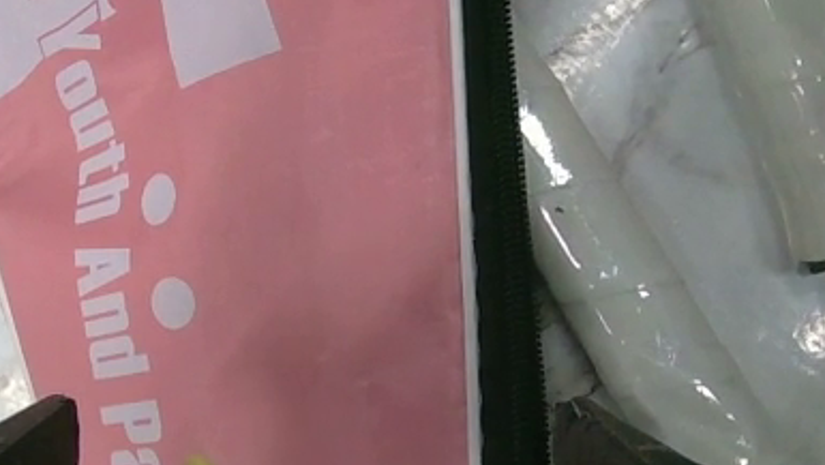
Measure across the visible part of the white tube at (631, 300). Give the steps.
Real size ≈ 2.5 cm
Edges: (577, 336), (676, 272)
Size in the image = √((676 − 577)² + (336 − 272)²) = 118 px
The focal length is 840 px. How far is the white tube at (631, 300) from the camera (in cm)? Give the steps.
Depth = focal length × real size ÷ size in the image = 840 × 2.5 ÷ 118 = 17.8 cm
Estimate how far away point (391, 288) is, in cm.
17.8
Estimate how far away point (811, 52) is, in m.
0.17
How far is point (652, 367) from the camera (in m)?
0.18
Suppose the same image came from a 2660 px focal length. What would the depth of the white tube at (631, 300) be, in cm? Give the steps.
Depth = focal length × real size ÷ size in the image = 2660 × 2.5 ÷ 118 = 56.4 cm
